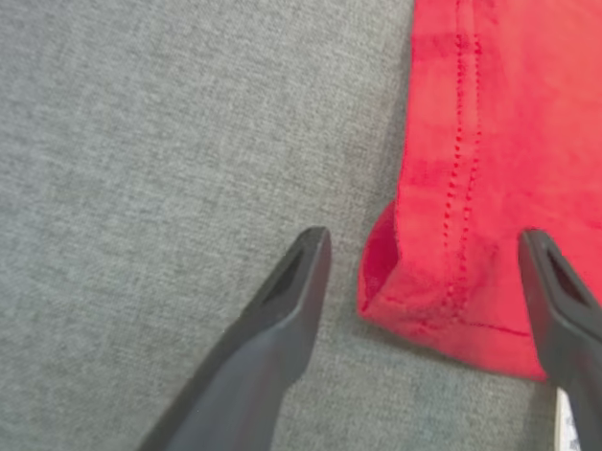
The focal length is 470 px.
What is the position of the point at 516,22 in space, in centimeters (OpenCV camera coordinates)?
(5.7, -5.5, 11.7)

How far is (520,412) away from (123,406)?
0.093 meters

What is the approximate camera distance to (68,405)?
10.7 centimetres

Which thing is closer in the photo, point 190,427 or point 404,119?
point 190,427

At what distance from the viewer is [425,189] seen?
0.097m

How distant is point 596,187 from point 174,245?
0.113m

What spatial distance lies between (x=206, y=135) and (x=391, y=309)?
5.9cm

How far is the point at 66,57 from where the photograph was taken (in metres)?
0.115

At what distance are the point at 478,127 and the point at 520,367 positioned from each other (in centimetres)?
6.0

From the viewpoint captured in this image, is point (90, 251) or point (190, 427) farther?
point (90, 251)

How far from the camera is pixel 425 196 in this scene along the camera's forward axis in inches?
3.82

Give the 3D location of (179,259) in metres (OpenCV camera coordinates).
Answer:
(-0.026, 0.007, 0.111)

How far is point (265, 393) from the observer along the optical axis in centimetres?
7.8

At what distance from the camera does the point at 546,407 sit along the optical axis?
0.372 ft

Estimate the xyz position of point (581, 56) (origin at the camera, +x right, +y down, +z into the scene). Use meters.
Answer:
(0.088, -0.055, 0.133)

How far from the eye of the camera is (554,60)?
5.12 inches

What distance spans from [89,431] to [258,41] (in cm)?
9.6

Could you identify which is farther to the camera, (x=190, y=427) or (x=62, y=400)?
(x=62, y=400)

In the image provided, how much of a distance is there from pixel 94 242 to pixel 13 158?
24mm

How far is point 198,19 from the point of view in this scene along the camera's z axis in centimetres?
12.1

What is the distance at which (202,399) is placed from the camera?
7.2cm
